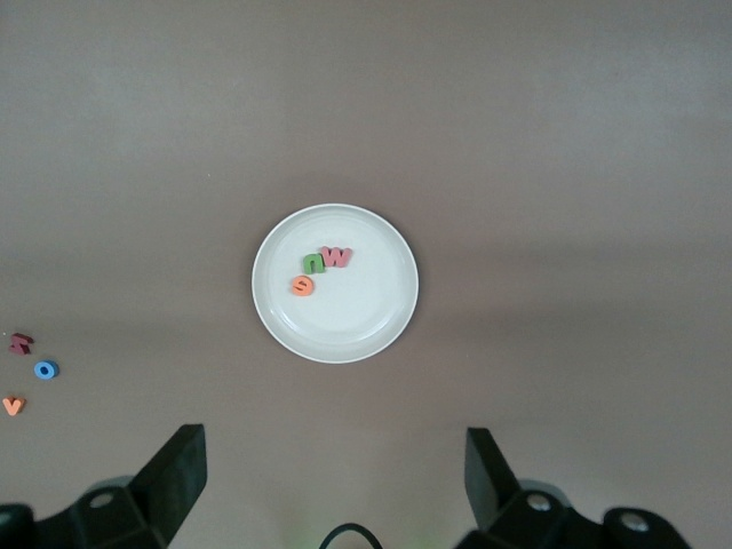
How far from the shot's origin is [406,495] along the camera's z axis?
63.1cm

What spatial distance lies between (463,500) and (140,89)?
2.221ft

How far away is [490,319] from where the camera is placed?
0.565 m

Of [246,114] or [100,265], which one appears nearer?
[246,114]

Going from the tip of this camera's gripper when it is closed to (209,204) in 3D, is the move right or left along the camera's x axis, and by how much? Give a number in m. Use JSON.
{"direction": "left", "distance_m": 0.179}

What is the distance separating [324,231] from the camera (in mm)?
530

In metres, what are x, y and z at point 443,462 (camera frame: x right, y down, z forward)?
(0.104, 0.261, 0.617)

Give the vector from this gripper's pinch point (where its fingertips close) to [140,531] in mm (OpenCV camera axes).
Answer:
(-37, -7, -73)

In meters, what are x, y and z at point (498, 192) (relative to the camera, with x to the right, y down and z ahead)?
(0.154, -0.099, 0.525)

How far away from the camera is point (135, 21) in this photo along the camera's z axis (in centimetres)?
47.5

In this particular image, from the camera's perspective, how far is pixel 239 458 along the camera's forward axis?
0.615 metres

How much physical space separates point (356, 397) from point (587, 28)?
51.8 cm

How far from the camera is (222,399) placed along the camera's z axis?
0.592m

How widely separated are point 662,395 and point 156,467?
0.665 meters

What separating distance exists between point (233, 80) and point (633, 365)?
0.610 meters

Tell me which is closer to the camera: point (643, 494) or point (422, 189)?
point (422, 189)

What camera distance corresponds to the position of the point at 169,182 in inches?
20.43

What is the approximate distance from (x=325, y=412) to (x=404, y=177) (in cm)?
32.5

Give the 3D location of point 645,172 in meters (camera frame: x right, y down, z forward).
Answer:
(0.329, -0.124, 0.521)

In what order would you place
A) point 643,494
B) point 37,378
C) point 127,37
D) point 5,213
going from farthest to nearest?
point 643,494 > point 37,378 > point 5,213 > point 127,37

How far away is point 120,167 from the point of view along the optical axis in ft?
1.686

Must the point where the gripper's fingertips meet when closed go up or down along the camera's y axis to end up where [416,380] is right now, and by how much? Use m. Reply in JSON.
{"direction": "down", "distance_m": 0.078}

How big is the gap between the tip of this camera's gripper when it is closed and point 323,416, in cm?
45.8

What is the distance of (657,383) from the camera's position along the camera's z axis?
23.15 inches

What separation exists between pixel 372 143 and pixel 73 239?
0.380 m

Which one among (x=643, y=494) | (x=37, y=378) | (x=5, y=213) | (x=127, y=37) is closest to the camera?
(x=127, y=37)
